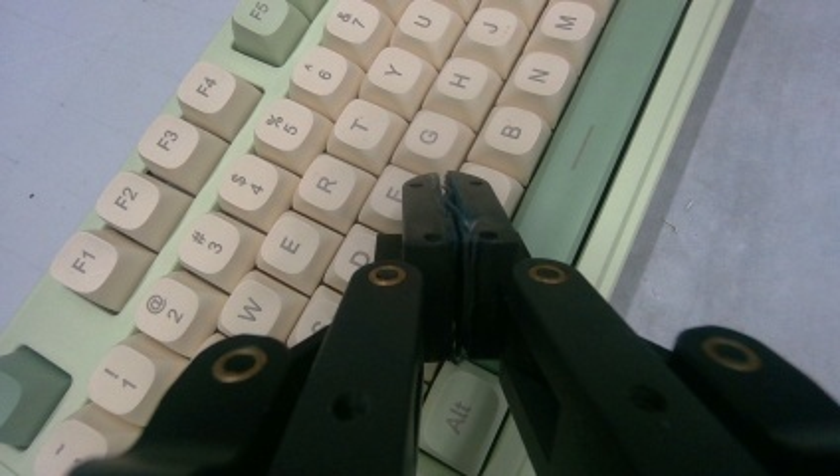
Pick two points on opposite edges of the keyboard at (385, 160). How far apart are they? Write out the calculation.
Physical size ≈ 18.7 cm
Edge pixels: (53, 270), (707, 54)
Size in pixels = √((707 - 53)² + (270 - 54)²) = 689 px
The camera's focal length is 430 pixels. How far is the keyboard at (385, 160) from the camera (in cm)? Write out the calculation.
Depth = focal length · physical size / size in pixels = 430 · 18.7 / 689 = 11.7 cm
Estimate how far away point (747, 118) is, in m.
0.133
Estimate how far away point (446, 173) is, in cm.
11.3
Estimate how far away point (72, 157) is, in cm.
17.4
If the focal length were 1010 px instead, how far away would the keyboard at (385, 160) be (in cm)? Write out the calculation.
Depth = focal length · physical size / size in pixels = 1010 · 18.7 / 689 = 27.4 cm
